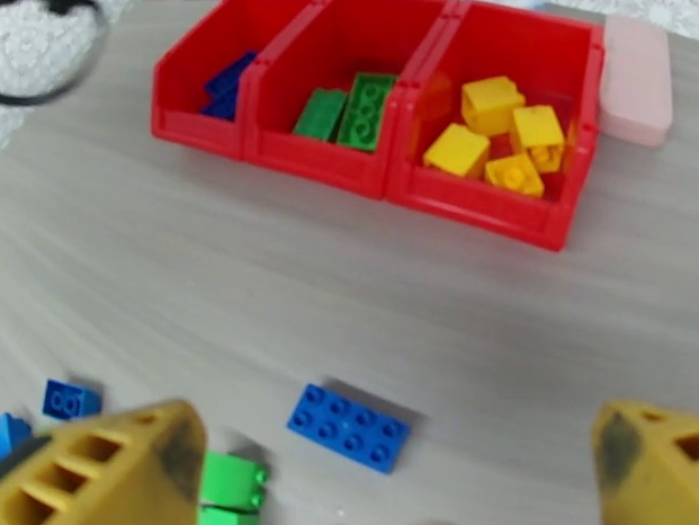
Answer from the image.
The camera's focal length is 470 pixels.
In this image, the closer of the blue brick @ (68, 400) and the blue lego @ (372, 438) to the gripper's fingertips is the blue lego.
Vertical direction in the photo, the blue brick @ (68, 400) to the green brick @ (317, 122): up.
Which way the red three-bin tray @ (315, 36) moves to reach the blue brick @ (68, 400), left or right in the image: left.
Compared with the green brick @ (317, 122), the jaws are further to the right in the image.
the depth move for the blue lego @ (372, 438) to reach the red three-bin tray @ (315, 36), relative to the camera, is farther
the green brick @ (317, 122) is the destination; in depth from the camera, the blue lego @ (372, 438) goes farther
